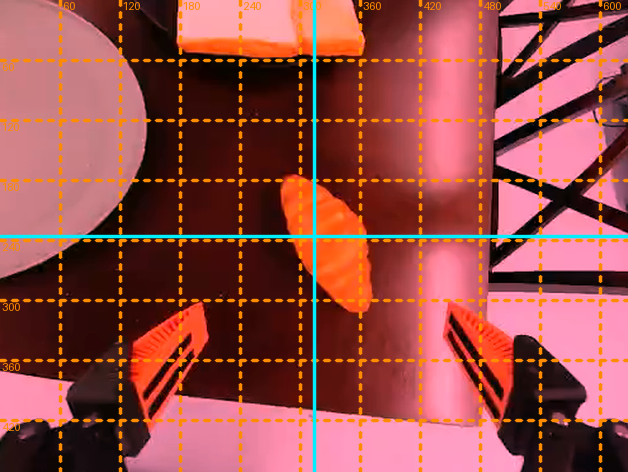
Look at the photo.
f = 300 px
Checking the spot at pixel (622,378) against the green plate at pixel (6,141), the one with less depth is the green plate at pixel (6,141).
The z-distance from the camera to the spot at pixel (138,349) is 13.2 centimetres.
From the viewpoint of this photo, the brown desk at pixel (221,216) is 28.6 centimetres away.
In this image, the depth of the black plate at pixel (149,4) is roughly 30.3 centimetres.
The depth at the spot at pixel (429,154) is 36.4 centimetres.
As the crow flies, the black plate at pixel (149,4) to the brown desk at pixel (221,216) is 22.4 centimetres.
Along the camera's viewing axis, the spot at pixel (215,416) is 84.4 centimetres out.
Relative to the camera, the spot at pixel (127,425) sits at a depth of 11.2 centimetres.
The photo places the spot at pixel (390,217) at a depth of 33.2 centimetres.
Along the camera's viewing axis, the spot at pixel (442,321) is 32.0 centimetres out.
